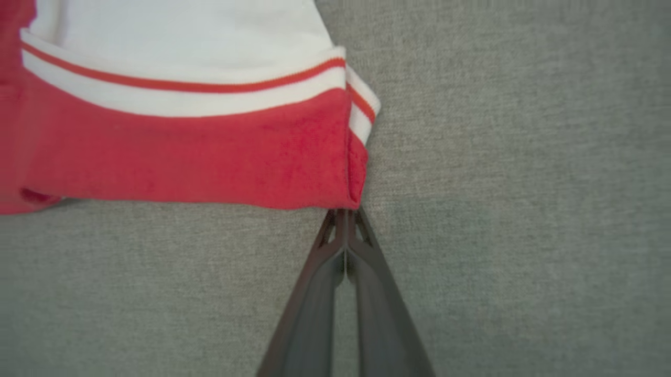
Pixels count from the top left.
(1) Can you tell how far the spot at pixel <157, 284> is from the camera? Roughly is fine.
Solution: 122 mm
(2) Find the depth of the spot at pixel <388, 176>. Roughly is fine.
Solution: 101 mm
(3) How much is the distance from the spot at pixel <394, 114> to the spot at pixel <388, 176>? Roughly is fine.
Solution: 25 mm
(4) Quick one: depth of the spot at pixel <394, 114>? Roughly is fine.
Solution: 101 mm
